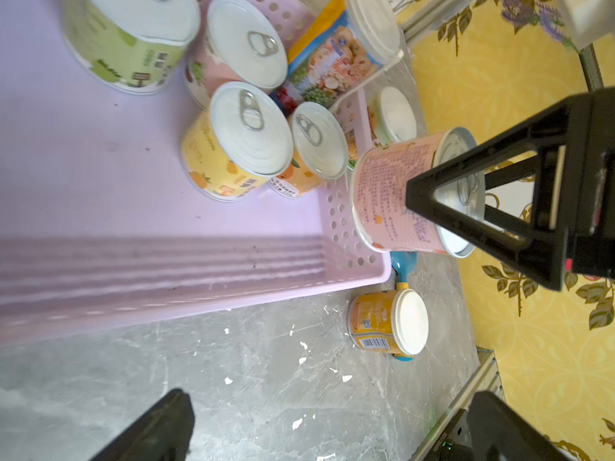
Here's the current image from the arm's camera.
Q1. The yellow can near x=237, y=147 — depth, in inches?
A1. 8.8

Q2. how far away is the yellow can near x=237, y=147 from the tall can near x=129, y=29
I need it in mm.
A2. 91

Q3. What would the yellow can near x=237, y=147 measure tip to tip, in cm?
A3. 9.3

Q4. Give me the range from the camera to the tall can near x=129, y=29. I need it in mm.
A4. 186

